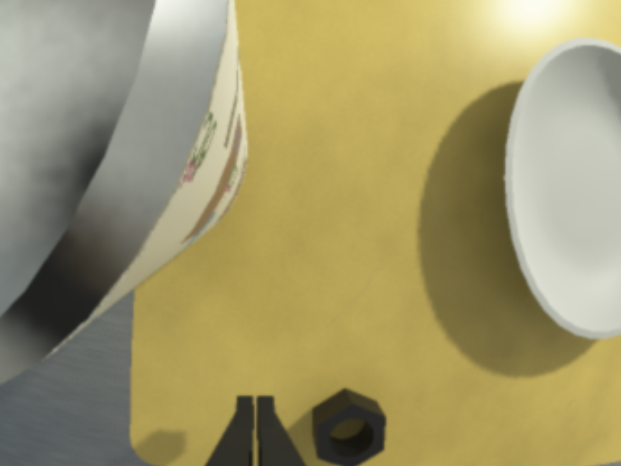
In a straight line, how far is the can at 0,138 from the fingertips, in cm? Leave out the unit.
11.7
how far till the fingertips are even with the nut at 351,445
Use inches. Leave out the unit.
0.9
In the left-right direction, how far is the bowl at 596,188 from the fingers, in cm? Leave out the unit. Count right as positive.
+14.5
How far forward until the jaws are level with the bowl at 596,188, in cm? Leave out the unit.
2.2
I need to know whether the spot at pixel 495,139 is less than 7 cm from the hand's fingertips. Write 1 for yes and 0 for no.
0
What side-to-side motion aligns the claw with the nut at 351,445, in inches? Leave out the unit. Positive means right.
+1.5
